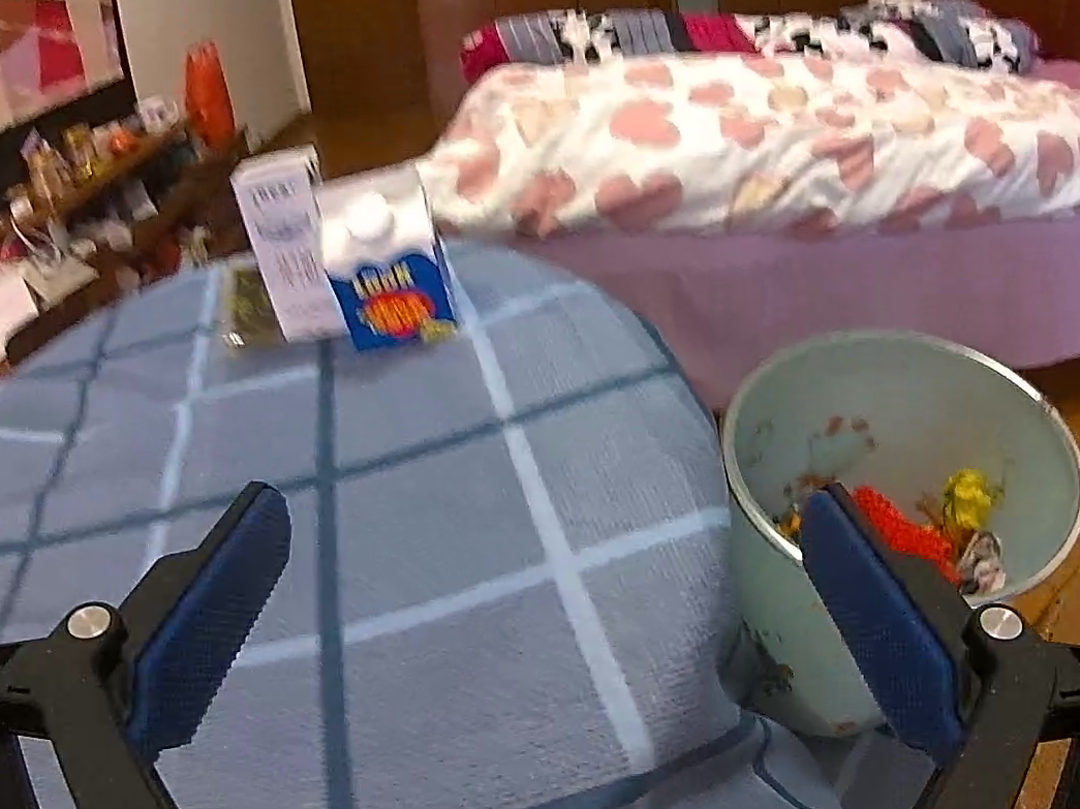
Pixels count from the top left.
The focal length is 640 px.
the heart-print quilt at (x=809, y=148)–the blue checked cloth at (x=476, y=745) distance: 85.2 cm
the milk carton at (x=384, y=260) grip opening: 7.4 cm
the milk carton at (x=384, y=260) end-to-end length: 11.5 cm
